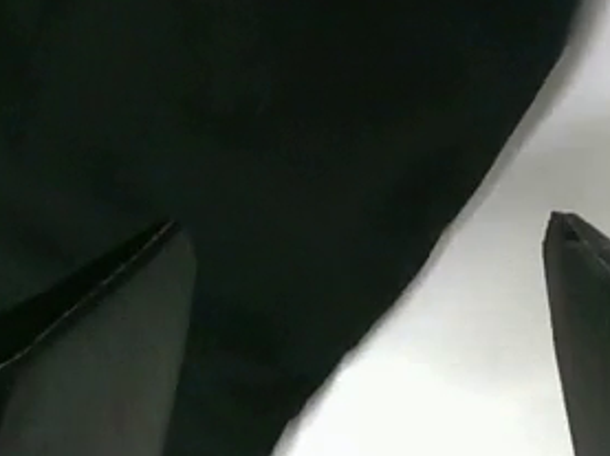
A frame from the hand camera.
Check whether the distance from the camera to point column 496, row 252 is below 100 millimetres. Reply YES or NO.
NO

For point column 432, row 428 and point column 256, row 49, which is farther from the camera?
point column 432, row 428

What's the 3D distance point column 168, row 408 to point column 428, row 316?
138 millimetres

